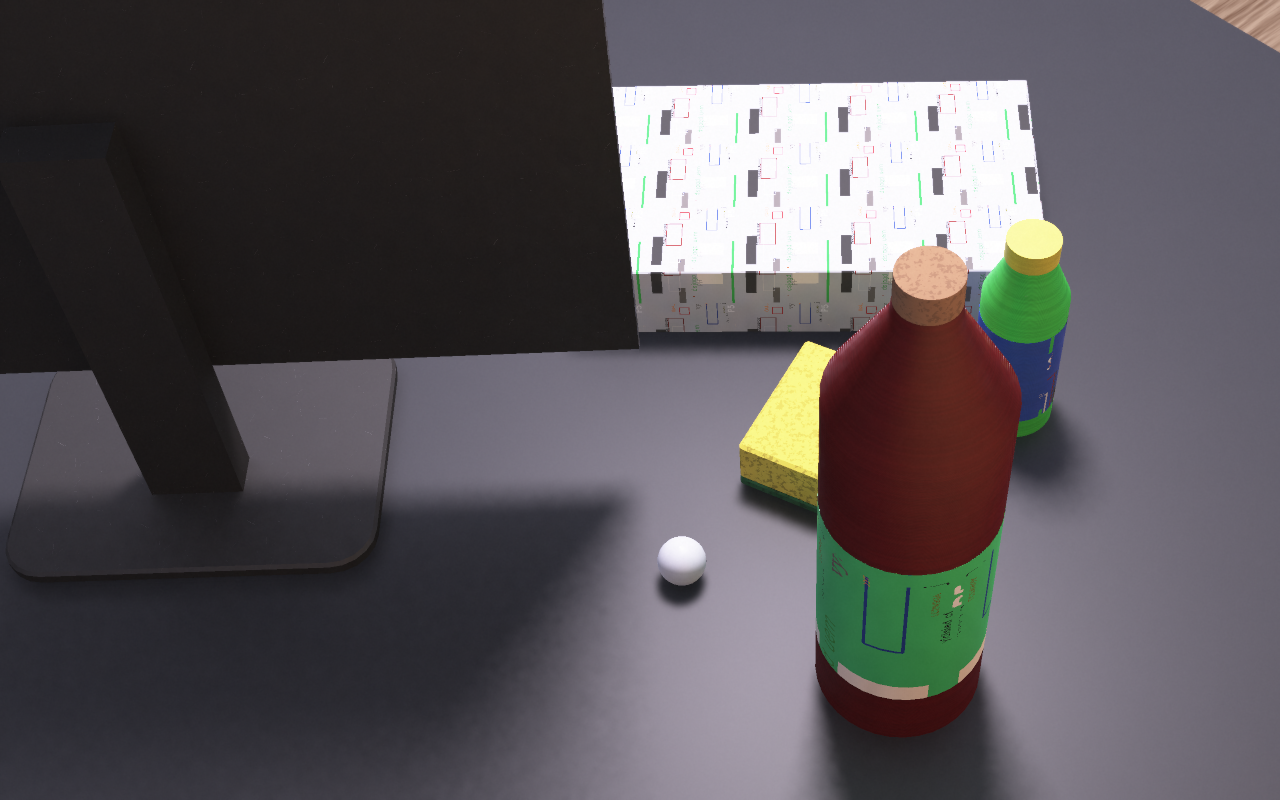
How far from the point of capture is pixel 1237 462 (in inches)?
40.48

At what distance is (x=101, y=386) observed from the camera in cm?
97.6

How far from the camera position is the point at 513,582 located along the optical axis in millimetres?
1011

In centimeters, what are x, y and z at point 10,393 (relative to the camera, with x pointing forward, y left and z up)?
(112.7, 39.9, 0.4)

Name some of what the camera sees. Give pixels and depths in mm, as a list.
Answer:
- bottle (911, 502): 769 mm
- box (814, 195): 1109 mm

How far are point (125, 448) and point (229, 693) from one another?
0.187 meters

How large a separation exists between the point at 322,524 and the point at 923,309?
0.450 meters

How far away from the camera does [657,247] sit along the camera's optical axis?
1091 millimetres

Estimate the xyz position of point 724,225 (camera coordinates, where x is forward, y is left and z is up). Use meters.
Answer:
(1.098, -0.052, 0.108)

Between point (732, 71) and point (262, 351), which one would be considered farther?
point (732, 71)

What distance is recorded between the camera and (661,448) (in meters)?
1.063

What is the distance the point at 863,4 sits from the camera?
130.7 centimetres

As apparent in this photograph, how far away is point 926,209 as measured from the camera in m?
1.095

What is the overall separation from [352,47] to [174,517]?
0.350m

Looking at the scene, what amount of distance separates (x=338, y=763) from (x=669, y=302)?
34.5 centimetres

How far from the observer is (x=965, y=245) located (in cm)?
107.4

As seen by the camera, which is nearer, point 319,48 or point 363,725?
point 319,48
